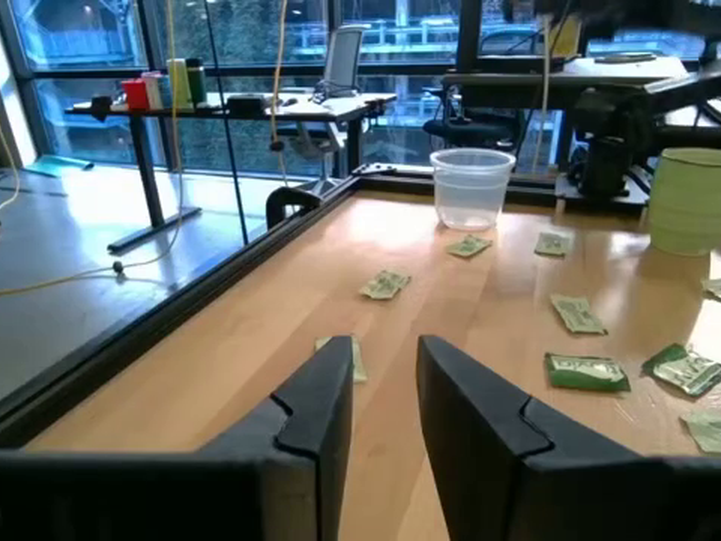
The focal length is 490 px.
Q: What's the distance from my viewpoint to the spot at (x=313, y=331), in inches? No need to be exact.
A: Around 17 in.
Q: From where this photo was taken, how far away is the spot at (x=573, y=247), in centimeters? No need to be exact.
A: Around 58 cm.
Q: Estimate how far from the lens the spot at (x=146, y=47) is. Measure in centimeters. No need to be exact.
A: Around 353 cm.
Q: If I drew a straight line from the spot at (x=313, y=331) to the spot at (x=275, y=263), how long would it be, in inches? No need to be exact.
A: Around 6 in.
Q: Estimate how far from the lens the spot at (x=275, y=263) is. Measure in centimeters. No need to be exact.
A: Around 55 cm.
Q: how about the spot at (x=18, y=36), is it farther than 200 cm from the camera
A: Yes.
